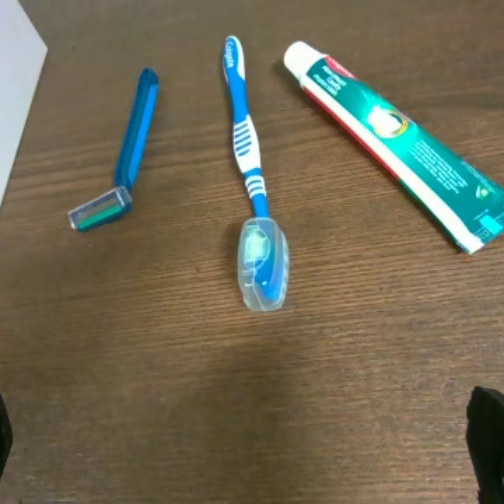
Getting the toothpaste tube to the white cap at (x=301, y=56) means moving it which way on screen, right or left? left
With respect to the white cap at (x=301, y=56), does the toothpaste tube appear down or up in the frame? down
